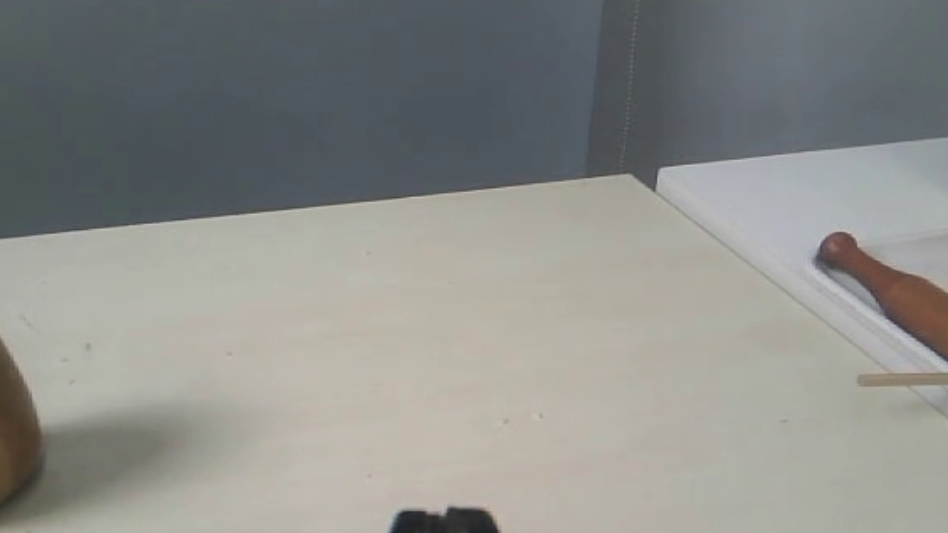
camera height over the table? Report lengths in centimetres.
~27 cm
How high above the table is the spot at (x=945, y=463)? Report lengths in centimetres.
~0 cm
